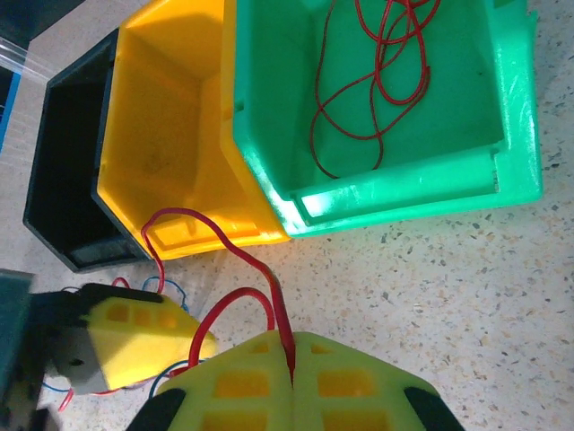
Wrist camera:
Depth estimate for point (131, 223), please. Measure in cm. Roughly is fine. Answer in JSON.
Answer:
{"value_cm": 24}
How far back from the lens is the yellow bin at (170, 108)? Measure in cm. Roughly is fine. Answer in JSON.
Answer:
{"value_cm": 29}
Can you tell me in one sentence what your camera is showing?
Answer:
Yellow gripper fingers hold a red cable over a pale surface, near a row of black, yellow and green plastic bins, with a tangle of thin red cord in the green one.
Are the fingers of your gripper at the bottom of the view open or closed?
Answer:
Closed
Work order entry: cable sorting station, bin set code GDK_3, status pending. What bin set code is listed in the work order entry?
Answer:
GDK_3
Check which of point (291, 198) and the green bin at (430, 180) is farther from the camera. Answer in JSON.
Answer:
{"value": "point (291, 198)"}
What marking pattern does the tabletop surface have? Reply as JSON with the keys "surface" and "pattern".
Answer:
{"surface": "tabletop", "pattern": "speckled"}
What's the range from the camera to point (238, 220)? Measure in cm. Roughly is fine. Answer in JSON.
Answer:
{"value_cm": 21}
